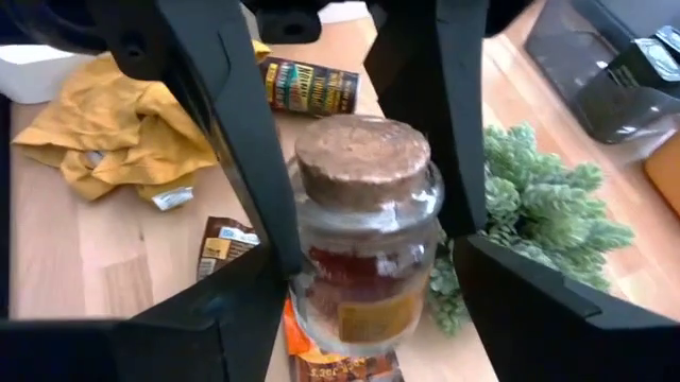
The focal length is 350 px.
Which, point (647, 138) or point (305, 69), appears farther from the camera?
point (647, 138)

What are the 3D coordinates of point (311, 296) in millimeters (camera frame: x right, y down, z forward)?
(-6, 25, 83)

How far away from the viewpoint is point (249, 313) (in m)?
0.071

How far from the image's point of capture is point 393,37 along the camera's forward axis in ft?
0.351

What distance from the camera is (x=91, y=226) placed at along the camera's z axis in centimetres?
28.7

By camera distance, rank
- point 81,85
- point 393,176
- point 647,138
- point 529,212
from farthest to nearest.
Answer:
point 647,138, point 81,85, point 529,212, point 393,176

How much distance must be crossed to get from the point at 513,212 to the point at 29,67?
39.8 cm

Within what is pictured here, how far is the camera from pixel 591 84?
0.376 meters

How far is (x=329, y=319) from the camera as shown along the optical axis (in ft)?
0.277

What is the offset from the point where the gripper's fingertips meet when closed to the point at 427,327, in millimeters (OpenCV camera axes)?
(62, 91, 170)

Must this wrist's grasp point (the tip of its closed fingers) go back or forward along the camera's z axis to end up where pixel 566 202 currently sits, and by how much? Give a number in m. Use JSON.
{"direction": "forward", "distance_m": 0.068}

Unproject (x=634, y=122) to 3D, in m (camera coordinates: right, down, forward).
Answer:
(0.306, -0.071, 0.355)

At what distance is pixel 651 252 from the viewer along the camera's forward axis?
13.09 inches

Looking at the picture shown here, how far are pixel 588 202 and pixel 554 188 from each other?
0.028 metres

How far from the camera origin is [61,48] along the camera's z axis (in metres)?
0.099

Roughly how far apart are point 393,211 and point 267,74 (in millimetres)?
285

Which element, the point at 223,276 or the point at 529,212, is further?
the point at 529,212

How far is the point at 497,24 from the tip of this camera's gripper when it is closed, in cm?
11.6

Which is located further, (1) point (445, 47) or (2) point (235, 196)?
(2) point (235, 196)

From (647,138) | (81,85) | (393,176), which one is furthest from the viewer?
(647,138)

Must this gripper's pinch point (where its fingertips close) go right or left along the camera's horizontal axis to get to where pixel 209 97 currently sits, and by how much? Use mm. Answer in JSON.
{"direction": "left", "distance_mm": 35}

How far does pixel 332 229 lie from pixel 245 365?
33 mm

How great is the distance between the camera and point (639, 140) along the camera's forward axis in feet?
1.303

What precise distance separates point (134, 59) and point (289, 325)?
8.48 inches

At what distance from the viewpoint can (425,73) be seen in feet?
0.298

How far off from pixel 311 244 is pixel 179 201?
0.792 ft

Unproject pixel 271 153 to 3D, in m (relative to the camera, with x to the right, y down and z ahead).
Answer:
(-0.013, -0.008, 0.070)
